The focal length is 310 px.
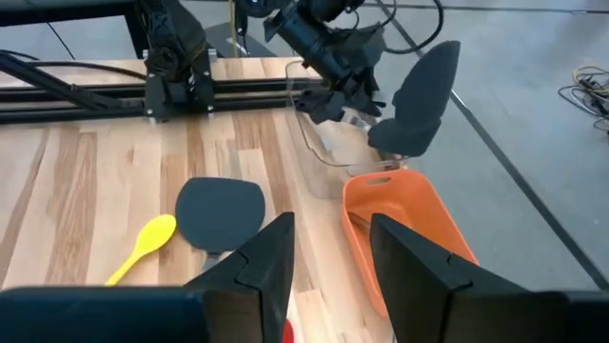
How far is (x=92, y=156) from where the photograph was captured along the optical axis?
0.51 m

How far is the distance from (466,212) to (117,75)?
65.93 inches

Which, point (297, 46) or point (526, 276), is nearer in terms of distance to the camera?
point (297, 46)

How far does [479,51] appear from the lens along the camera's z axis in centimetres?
278.8

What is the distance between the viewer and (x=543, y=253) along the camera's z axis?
1570 mm

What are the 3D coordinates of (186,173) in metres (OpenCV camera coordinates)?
(-0.199, 0.001, 0.520)

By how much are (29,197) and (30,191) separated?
0.01 metres

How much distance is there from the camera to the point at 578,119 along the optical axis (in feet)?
7.71

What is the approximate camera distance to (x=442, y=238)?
1.509 ft

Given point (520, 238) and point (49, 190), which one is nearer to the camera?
point (49, 190)

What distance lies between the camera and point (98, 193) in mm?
474

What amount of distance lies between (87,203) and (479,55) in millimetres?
3142

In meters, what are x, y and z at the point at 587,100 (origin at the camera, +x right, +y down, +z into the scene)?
(2.332, -0.599, 2.545)

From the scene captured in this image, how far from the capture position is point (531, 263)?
152.4cm

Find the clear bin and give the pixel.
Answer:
(327, 143)

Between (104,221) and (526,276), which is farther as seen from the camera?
(526,276)

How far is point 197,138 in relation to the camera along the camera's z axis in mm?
570

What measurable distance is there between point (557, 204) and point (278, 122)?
6.348ft
